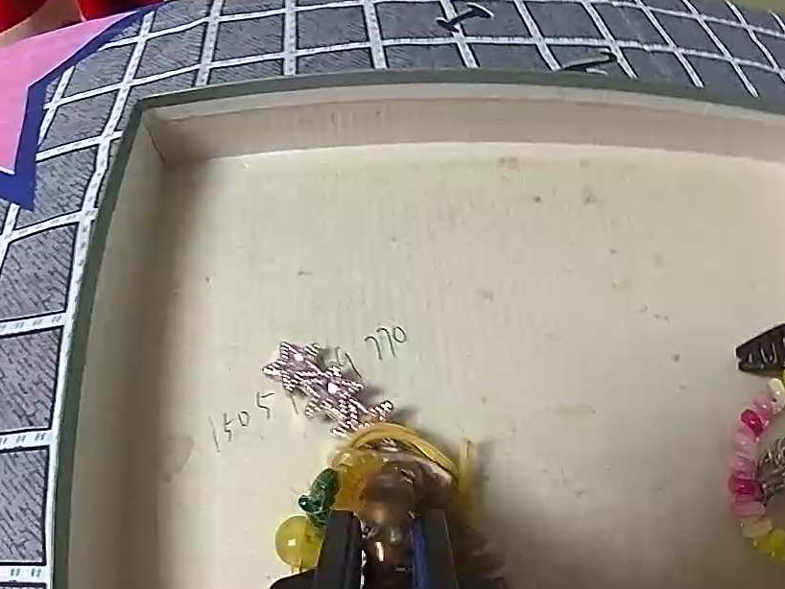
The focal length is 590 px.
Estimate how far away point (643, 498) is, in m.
0.15
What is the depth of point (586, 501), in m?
0.15
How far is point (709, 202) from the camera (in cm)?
20.2
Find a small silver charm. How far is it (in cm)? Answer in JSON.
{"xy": [336, 393], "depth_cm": 16.5}
